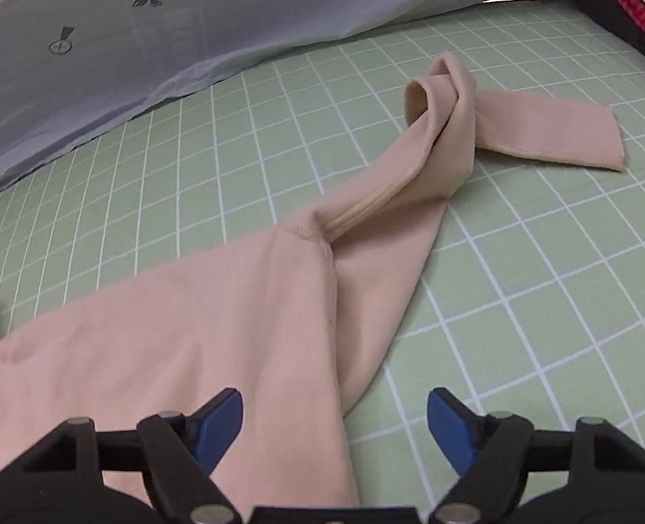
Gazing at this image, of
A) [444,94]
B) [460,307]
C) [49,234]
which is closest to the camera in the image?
[460,307]

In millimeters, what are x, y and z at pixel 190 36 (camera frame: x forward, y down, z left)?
(408, -255, 149)

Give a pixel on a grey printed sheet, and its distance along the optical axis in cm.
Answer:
(48, 14), 31.3 cm

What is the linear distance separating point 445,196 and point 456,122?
49 mm

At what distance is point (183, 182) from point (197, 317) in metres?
0.14

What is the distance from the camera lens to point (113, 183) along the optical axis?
37.5 centimetres

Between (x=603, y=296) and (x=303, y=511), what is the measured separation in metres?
0.23

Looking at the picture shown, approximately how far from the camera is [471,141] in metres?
0.25

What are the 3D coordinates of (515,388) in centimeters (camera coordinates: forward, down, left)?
(18.9, 6.3, -9.8)

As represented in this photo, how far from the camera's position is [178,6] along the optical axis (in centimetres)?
37.0

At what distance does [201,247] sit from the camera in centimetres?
29.4

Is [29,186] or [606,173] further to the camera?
[29,186]

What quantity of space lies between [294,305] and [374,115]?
18.8 centimetres

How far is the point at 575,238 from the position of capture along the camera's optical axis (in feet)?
0.76

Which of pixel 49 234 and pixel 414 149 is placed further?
pixel 49 234

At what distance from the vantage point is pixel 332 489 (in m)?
0.18

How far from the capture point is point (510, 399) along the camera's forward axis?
7.35 inches

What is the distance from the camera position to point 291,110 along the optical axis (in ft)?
1.22
